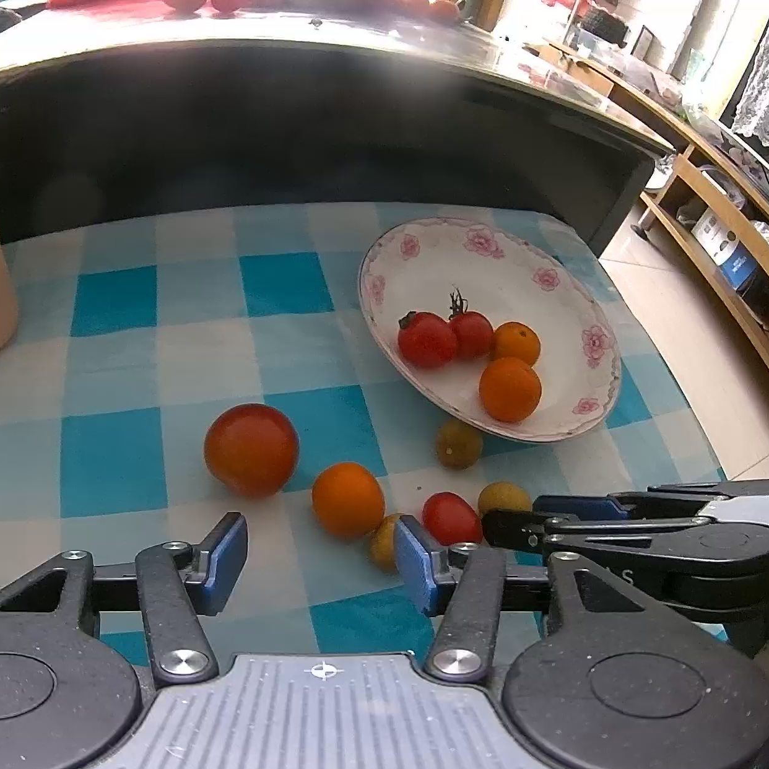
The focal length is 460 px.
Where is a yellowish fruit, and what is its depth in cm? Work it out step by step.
Position in the image: (381, 543)
Opposite edges: (381, 569), (386, 517)
Size in pixels = sqrt((386 - 381)^2 + (569 - 517)^2) = 52 px
Physical size: about 2.5 cm
Depth = focal length * physical size / size in pixels = 460 * 2.5 / 52 = 22.1 cm
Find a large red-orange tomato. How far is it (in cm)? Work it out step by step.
Position in the image: (250, 445)
Opposite edges: (214, 421), (291, 476)
Size in pixels = sqrt((291 - 214)^2 + (476 - 421)^2) = 95 px
Physical size: about 4.2 cm
Depth = focal length * physical size / size in pixels = 460 * 4.2 / 95 = 20.3 cm
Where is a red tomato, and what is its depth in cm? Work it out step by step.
Position in the image: (425, 339)
Opposite edges: (397, 339), (457, 341)
Size in pixels = sqrt((457 - 397)^2 + (341 - 339)^2) = 60 px
Physical size: about 3.5 cm
Depth = focal length * physical size / size in pixels = 460 * 3.5 / 60 = 26.8 cm
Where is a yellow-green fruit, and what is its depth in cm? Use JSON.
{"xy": [498, 496], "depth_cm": 21.9}
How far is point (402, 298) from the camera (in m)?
0.293
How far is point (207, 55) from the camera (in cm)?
20.5
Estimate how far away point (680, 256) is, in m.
1.100
